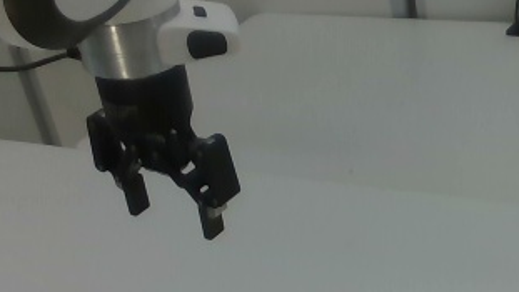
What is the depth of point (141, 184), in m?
0.96
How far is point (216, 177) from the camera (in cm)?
87.3
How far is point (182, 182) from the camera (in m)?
0.89
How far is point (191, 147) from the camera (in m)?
0.88
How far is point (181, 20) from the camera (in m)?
0.82
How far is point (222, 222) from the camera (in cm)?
92.2
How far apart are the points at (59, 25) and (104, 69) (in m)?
0.11
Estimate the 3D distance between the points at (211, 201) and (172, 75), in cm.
11.4
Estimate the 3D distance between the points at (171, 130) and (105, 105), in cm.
5.7
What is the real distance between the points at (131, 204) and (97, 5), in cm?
26.8
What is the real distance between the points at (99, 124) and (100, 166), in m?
0.05
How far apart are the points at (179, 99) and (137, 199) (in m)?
0.14
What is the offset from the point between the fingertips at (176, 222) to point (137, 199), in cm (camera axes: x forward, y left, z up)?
1.1, 3.9, 2.2
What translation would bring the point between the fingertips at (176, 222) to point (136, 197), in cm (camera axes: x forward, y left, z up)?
0.8, 4.0, 2.4
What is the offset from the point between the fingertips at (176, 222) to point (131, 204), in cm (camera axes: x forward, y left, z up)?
0.4, 4.3, 1.7
